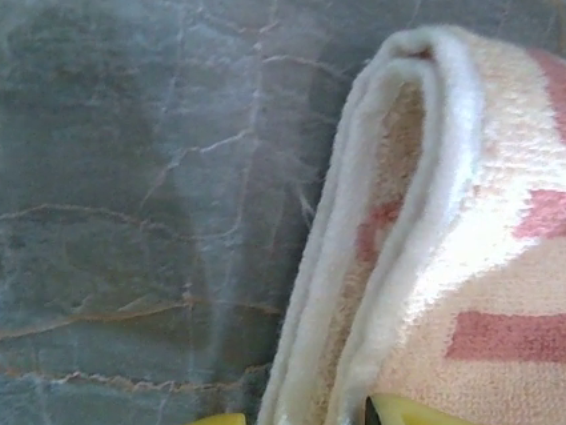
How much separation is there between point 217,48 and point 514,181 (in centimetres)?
5.2

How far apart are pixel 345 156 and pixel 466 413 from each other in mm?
56

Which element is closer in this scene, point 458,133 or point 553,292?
point 458,133

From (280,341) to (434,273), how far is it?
32 millimetres

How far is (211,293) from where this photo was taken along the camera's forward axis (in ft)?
0.310

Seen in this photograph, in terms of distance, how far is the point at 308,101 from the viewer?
0.304 feet

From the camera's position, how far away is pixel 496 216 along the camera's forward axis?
8.4 centimetres

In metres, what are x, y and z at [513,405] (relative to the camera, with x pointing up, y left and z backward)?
(-0.039, -0.047, -0.103)

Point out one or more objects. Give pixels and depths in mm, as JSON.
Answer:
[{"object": "towel", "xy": [518, 256], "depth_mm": 95}]

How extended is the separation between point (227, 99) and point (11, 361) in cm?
5.6

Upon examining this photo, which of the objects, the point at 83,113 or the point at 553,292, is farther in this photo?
the point at 553,292

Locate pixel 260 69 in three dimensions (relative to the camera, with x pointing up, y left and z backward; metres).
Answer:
(0.024, 0.004, -0.089)

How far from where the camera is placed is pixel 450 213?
79 mm

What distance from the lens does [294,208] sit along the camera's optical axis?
0.096m

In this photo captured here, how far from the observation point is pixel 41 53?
78 millimetres

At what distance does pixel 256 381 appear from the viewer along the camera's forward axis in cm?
10.1

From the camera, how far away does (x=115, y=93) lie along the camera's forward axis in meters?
0.082
